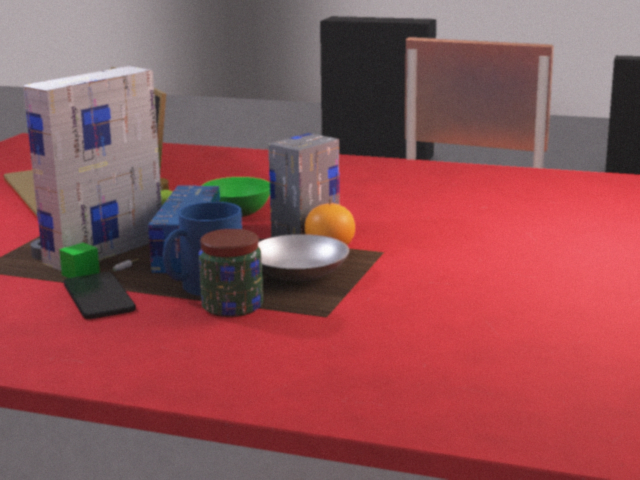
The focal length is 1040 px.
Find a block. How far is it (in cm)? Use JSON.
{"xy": [79, 260], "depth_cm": 151.7}
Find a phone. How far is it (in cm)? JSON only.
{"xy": [99, 295], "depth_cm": 144.7}
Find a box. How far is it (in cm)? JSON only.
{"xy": [301, 180], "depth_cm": 161.2}
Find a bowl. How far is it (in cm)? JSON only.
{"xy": [301, 256], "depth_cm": 158.1}
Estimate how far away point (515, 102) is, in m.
2.916
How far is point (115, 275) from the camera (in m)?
1.542
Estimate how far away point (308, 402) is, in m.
1.162
